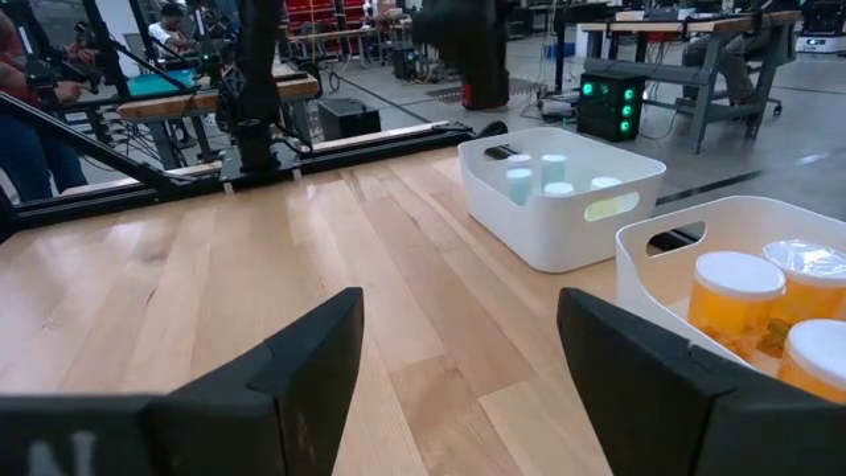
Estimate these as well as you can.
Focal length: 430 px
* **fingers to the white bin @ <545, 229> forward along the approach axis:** 25.7 cm
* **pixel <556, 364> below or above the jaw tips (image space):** below
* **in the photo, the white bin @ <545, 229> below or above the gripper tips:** above
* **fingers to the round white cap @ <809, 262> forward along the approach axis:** 14.5 cm
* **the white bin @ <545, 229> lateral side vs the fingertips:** right
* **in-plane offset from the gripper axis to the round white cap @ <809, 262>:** right by 22.8 cm, down by 4.9 cm
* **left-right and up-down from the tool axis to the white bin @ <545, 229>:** right by 9.6 cm, down by 6.7 cm
